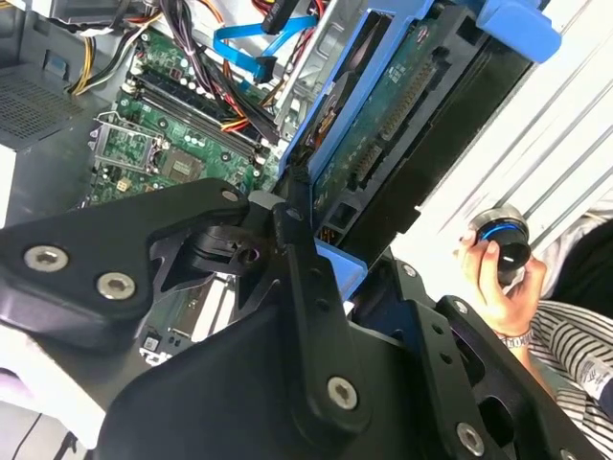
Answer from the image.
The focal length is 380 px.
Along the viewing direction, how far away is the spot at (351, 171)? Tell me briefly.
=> Somewhere near 4.5 inches.
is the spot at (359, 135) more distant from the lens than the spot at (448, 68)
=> Yes
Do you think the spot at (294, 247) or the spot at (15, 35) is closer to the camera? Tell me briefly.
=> The spot at (294, 247), it seems.
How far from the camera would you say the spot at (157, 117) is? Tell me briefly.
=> Depth: 16.0 inches.
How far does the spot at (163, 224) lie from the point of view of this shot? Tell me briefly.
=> Somewhere near 3.3 inches.
